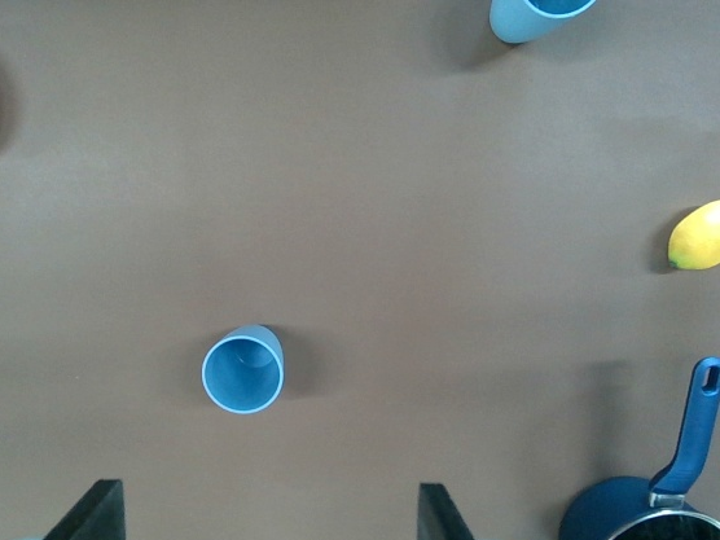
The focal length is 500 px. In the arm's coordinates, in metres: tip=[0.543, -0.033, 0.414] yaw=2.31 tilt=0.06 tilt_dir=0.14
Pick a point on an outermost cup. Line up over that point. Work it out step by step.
Outermost cup: pixel (244, 372)
Spot straight below the gripper: (307, 305)
Offset right in the image ≈ -0.073 m
Offset up in the image ≈ -0.074 m
Image right, in the arm's axes = (cos(yaw), sin(yaw)) = (cos(2.31), sin(2.31)) = (-0.674, 0.739)
Image up, in the arm's axes = (-sin(yaw), cos(yaw)) = (-0.739, -0.674)
Move = offset right × image right + offset up × image up = -0.073 × (-0.674, 0.739) + (-0.074) × (-0.739, -0.674) = (0.104, -0.004) m
New position = tip + move = (0.543, -0.033) + (0.104, -0.004) = (0.647, -0.037) m
Length of the move = √(0.104² + (-0.004)²) = 0.104 m
Lined up before moving (within 0.02 m)? 0.104 ≥ 0.02, so no
